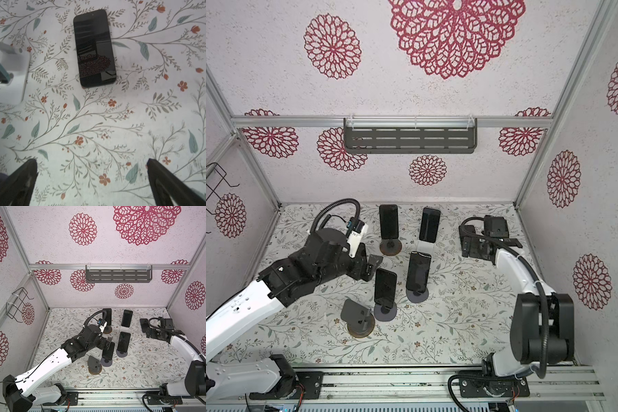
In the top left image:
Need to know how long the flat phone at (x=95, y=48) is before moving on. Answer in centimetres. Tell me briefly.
Physically, the flat phone at (x=95, y=48) is about 15.1 centimetres in length.

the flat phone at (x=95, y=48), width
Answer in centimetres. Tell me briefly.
From the image, the width of the flat phone at (x=95, y=48) is estimated at 7.2 centimetres.

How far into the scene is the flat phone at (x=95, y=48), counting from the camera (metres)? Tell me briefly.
The camera is separated from the flat phone at (x=95, y=48) by 0.230 metres.

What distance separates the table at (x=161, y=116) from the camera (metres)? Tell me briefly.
The range from the camera to the table at (x=161, y=116) is 0.203 metres.

